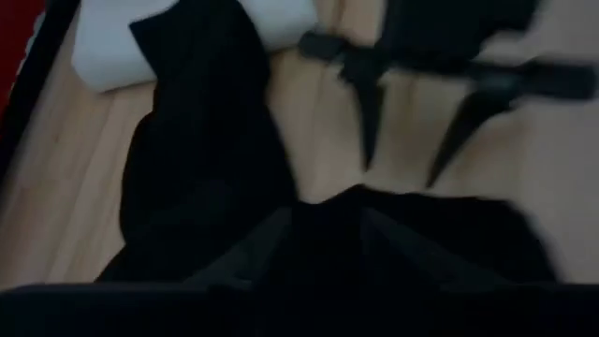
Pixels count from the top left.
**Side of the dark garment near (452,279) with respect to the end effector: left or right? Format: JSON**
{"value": "right"}

